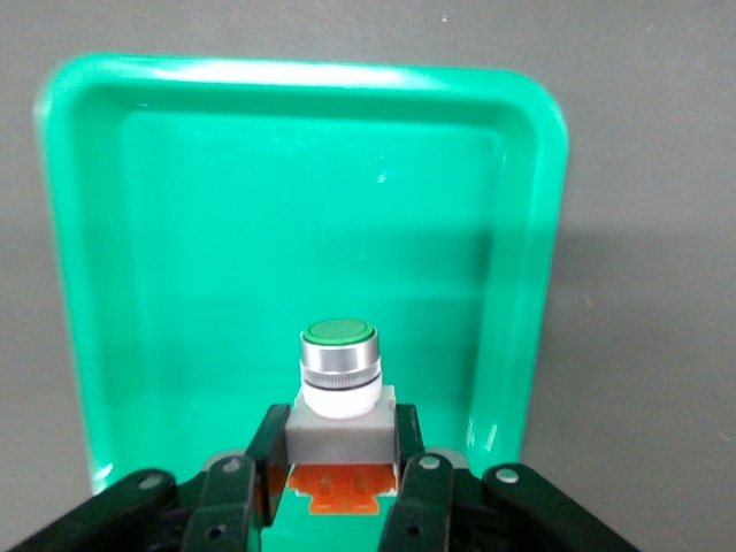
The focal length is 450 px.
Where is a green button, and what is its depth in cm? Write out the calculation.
Position in the image: (336, 332)
Edges: (305, 332), (374, 332)
Apparent size = 374 - 305 = 69 px
True size ≈ 2.4 cm
Depth = focal length * true size / apparent size = 450 * 2.4 / 69 = 15.7 cm
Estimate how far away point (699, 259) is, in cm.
25.3
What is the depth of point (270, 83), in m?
0.214
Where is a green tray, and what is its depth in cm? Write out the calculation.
Position in the image: (242, 201)
Edges: (61, 274), (550, 253)
Apparent size = sqrt((550 - 61)^2 + (274 - 253)^2) = 489 px
True size ≈ 26.4 cm
Depth = focal length * true size / apparent size = 450 * 26.4 / 489 = 24.3 cm
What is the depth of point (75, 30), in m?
0.237
